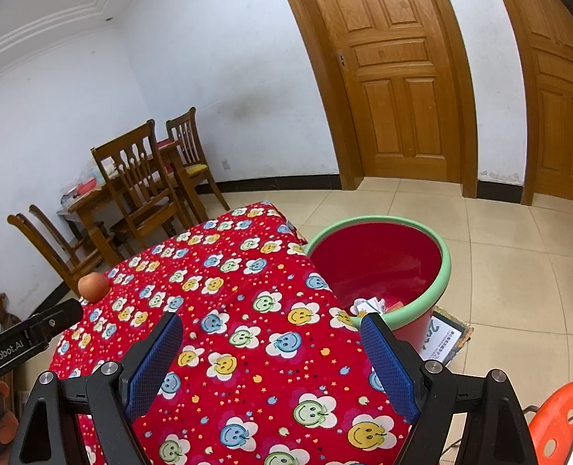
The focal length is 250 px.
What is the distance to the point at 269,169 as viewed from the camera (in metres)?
2.086

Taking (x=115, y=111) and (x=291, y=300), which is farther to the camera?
(x=115, y=111)

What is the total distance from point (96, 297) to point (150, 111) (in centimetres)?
268.9

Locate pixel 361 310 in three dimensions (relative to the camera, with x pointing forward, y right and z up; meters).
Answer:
(0.505, 0.163, -0.165)

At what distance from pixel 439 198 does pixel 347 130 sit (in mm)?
773

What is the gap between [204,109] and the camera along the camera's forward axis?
199.3 cm

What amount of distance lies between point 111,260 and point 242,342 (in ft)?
4.271

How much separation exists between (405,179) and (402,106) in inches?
21.57

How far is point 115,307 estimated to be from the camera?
0.394 metres

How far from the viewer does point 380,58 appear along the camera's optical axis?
129.3cm

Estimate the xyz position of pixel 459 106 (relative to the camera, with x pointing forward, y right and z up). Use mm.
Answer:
(1165, 1096, 812)

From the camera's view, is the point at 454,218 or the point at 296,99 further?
the point at 296,99

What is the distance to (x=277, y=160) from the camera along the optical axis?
6.517 ft

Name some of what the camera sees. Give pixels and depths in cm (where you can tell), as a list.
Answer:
- table (239, 278): 36.8 cm
- red bin (439, 290): 27.1 cm
- orange perforated stool (569, 420)
- flat printed board (447, 339): 42.6 cm

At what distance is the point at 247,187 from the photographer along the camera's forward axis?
231.1 centimetres

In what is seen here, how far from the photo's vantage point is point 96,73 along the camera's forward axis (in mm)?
1682

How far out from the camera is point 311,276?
329 millimetres

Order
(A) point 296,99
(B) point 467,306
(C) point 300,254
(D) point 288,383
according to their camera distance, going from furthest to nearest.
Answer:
(A) point 296,99 → (B) point 467,306 → (C) point 300,254 → (D) point 288,383
